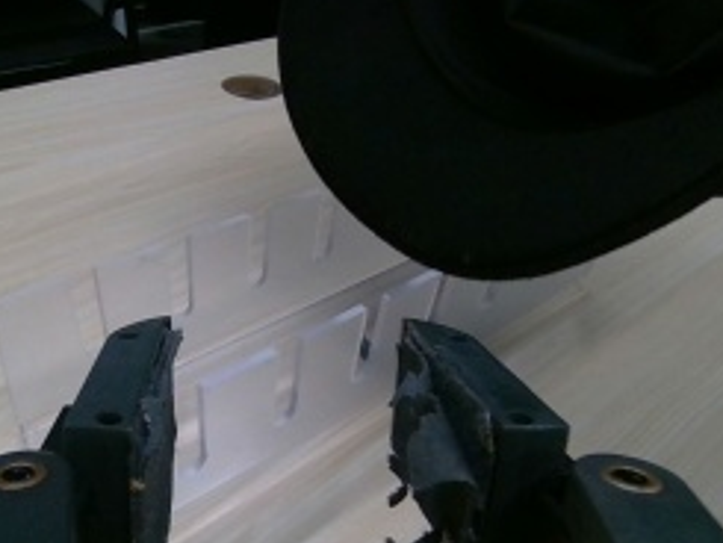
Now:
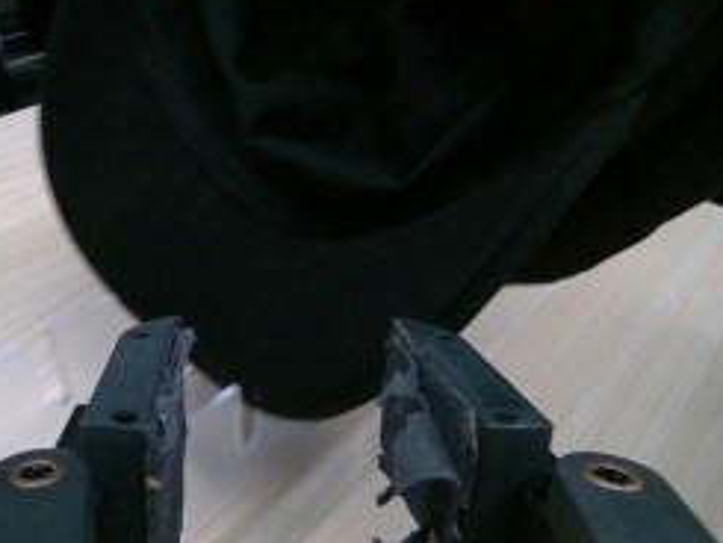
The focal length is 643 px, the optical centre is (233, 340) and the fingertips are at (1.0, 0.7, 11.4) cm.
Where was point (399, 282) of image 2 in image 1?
[610, 177]
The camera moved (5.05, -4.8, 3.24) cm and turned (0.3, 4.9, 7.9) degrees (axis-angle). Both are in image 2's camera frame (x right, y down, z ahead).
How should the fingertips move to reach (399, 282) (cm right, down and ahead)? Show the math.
In image 1: (610, 177)
Lens distortion: small
Without the rotation = (610, 177) rotated by (-0.3, -4.9, -7.9) degrees = (515, 143)
Disparity in y = 143 - 282 = -139 px
Pixels from centre = 143 - 340 = -197 px
Depth = (focal length × move down - pixels from centre × move ahead) / disparity = (643 × (-4.8) - (-197) × 3.24) / (-139) = (-3086.4 - (-638.28)) / (-139) = -2448.12 / (-139) = 17.6 cm
Right of the camera = (x - centre x) × depth / focal length = (399 - 233) × 17.6 / 643 = 4.5 cm
Down from the camera = (y - centre y) × depth / focal length = (282 - 340) × 17.6 / 643 = -1.6 cm
Offset = (right, down, depth) - fingertips = (4.5, -1.6, 17.6) - (1.0, 0.7, 11.4) = (3.5, -2.3, 6.2) cm
Between the fingers? no
